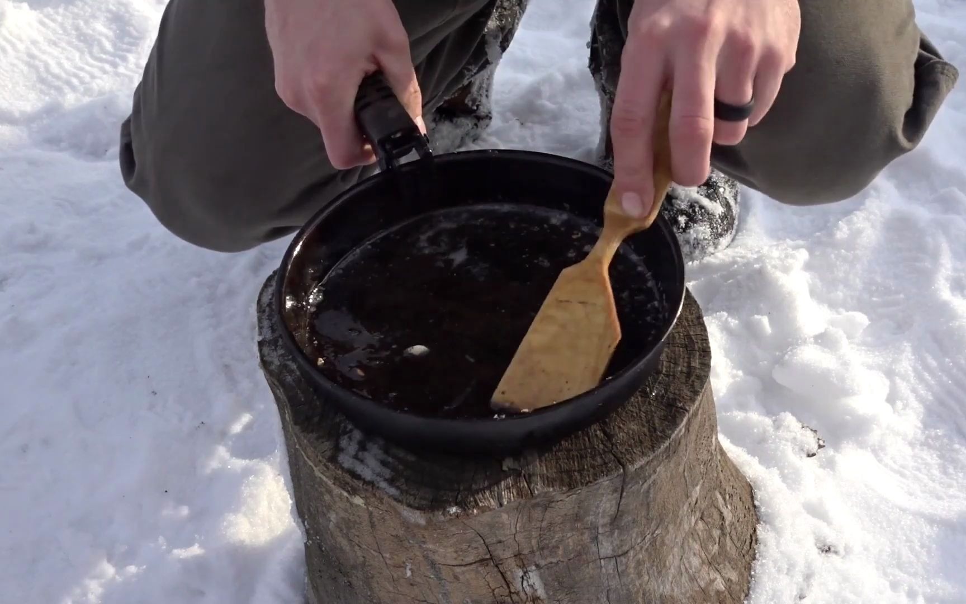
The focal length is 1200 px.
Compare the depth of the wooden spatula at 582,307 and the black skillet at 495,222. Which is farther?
The black skillet
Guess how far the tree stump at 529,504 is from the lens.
74.0 cm
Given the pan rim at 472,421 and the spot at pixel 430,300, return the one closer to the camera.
The pan rim at 472,421
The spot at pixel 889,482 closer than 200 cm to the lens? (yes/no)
Yes
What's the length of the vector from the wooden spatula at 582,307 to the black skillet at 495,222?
15.6 cm
